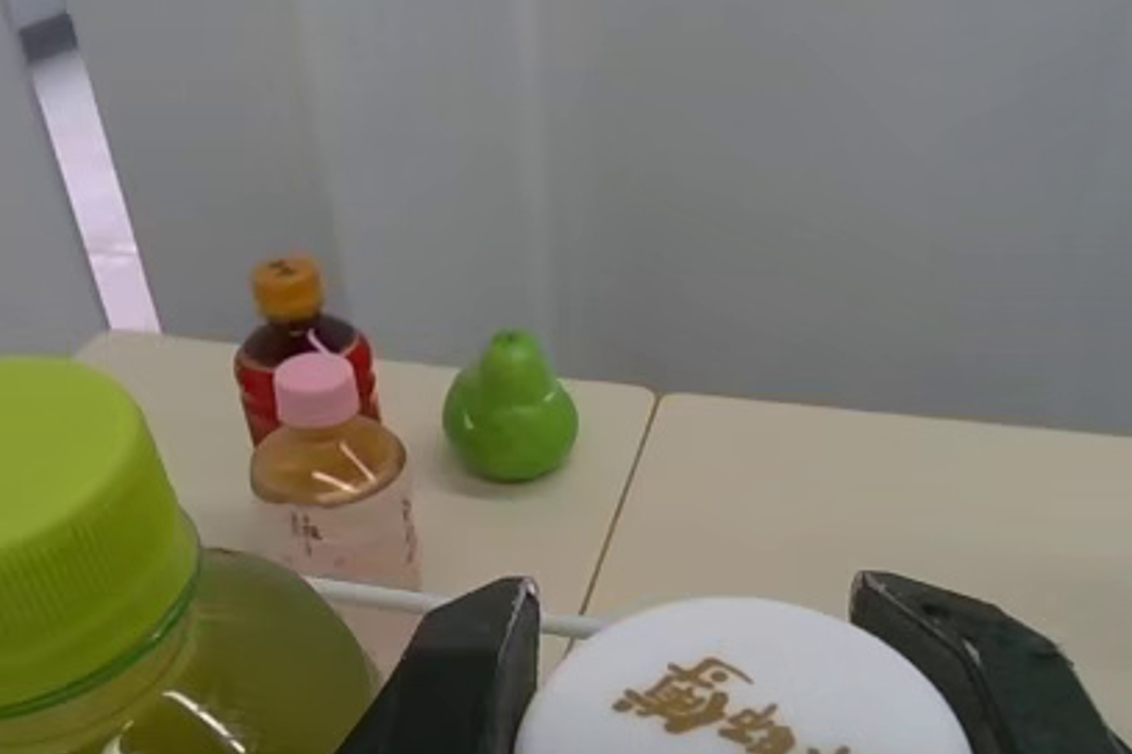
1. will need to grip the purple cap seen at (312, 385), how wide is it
0.029 m.
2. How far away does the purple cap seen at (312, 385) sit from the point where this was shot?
0.400 m.
